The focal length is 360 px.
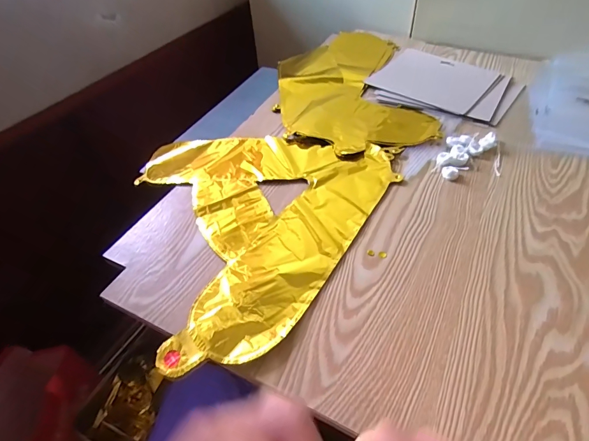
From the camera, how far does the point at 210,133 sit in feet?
2.183

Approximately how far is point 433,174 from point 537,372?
0.280 m

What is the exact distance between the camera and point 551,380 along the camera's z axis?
318 millimetres

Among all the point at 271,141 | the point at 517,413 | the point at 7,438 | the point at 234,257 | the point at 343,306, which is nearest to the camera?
the point at 517,413

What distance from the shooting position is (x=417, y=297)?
38.4cm

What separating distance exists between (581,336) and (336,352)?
0.234 m

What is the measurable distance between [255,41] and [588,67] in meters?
0.869

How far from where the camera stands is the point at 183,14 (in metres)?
1.188

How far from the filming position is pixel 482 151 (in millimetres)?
538

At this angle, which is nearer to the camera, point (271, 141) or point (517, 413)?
point (517, 413)

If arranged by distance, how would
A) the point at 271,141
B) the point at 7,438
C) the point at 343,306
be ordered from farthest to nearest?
the point at 7,438, the point at 271,141, the point at 343,306

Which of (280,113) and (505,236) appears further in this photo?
(280,113)

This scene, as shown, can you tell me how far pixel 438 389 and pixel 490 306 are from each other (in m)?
0.111

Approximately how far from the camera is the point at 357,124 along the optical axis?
60.4 centimetres

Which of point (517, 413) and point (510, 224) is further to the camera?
point (510, 224)

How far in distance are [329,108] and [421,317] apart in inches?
16.41

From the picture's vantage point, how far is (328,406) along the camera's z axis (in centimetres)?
31.1

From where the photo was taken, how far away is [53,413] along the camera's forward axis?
0.679 m

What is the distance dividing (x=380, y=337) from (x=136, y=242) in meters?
0.316

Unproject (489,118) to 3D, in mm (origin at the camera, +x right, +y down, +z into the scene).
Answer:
(326, -171, 601)

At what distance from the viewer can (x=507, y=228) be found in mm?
445

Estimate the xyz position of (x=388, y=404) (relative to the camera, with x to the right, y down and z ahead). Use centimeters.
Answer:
(8.1, 15.9, 31.1)

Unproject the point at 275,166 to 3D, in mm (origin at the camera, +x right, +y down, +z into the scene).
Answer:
(-30, -82, 549)
